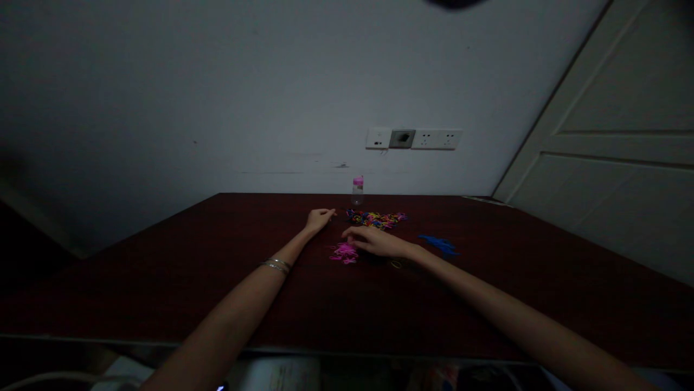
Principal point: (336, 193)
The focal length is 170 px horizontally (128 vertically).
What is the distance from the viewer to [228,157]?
2.201 ft

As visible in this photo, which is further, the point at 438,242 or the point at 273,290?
the point at 438,242

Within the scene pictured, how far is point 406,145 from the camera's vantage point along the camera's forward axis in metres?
0.628

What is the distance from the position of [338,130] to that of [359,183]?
27.4 centimetres

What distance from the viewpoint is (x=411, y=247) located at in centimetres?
29.6

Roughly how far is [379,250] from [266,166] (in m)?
0.590

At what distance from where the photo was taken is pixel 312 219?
17.65 inches

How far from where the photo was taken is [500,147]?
2.057 ft

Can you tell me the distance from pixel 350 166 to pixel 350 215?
0.282 meters

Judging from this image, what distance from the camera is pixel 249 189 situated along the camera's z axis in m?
0.707

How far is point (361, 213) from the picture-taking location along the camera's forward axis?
1.835 feet

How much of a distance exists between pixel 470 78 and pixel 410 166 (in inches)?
15.68

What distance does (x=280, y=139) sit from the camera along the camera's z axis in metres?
0.647

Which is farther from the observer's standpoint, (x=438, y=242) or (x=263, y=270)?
(x=438, y=242)

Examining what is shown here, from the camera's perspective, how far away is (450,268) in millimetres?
269

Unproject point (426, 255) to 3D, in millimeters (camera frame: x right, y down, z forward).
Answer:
(153, 141, 285)

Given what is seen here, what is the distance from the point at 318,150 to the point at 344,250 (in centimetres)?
49.0

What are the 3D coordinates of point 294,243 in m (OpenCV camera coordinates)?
(-0.090, 0.143, 0.360)

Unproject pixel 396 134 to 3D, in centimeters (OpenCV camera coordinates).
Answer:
(21.9, -27.9, 60.6)

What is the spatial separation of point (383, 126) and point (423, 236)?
0.494 meters
